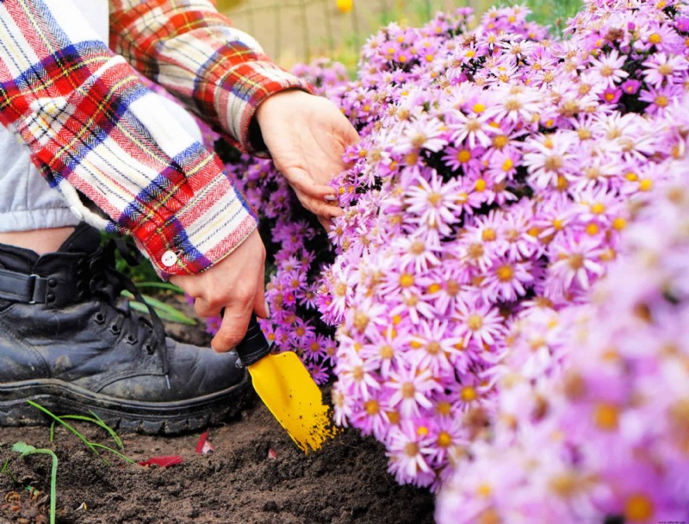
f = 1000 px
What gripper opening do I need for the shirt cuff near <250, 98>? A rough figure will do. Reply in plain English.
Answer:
Around 4 in, I'd say.
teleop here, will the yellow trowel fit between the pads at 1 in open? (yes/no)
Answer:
no
